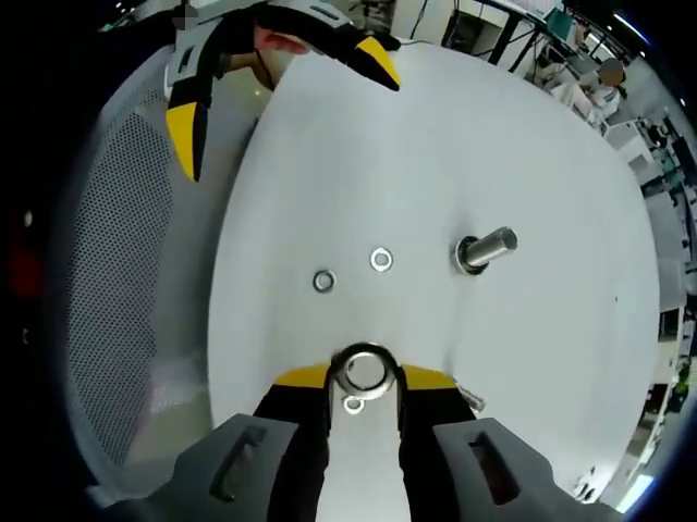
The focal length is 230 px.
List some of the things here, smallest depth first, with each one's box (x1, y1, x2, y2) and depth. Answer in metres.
1. metal bolt: [454, 227, 517, 274]; 0.170 m
2. small metal nut: [342, 396, 365, 415]; 0.171 m
3. small metal nut: [313, 270, 337, 294]; 0.189 m

